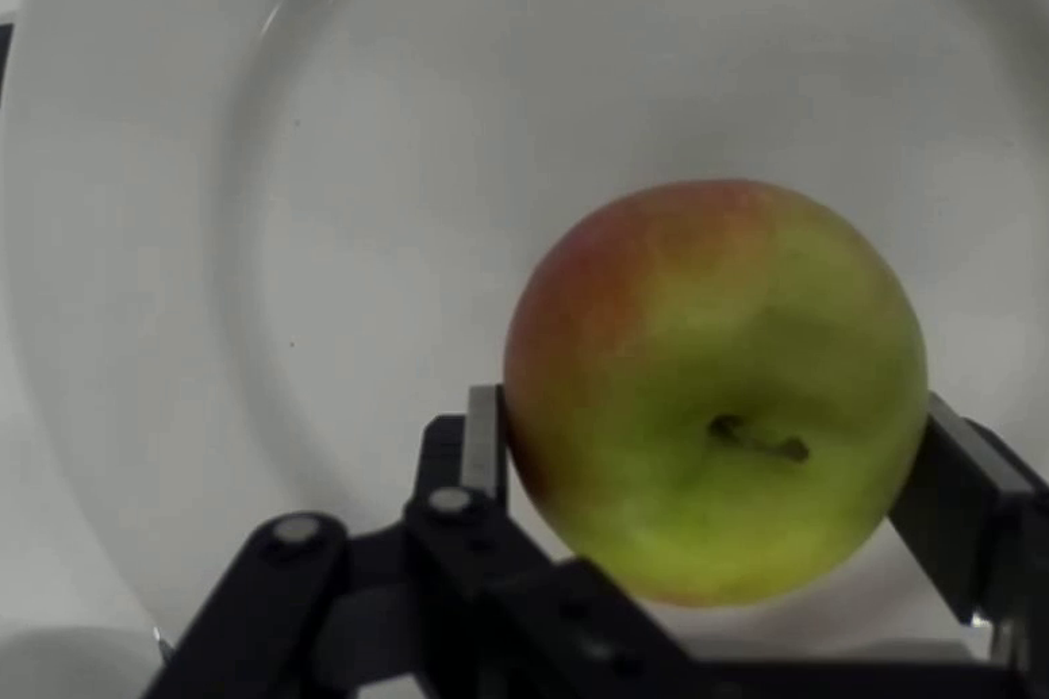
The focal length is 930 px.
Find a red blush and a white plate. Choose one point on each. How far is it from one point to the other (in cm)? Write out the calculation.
Red blush: at (592, 292), depth ≈ 14.1 cm
White plate: at (130, 191), depth ≈ 19.4 cm
Offset in the image plane ≈ 9.5 cm
Depth offset = 19.4 − 14.1 = 5.3 cm
Straight-line distance = √(offset in the image plane² + depth offset²) = √(9.5² + 5.3²) = 10.9 cm
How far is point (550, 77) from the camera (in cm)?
18.9
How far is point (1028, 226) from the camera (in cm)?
18.3
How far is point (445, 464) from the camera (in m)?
0.138
